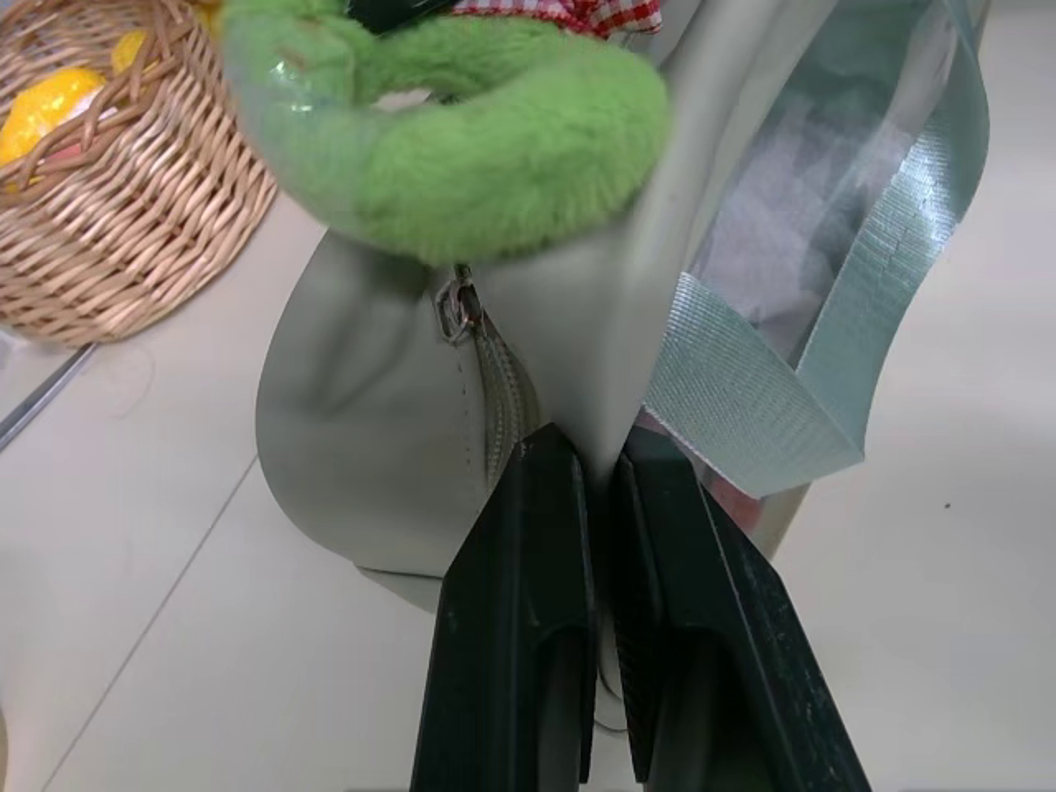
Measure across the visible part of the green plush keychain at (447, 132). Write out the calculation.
Real size ≈ 5.0 cm
Edges: (248, 132), (667, 132)
Size in the image = 667 − 248 = 419 px
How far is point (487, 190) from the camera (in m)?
0.071
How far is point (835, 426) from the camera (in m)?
0.127
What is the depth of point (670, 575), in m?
0.064
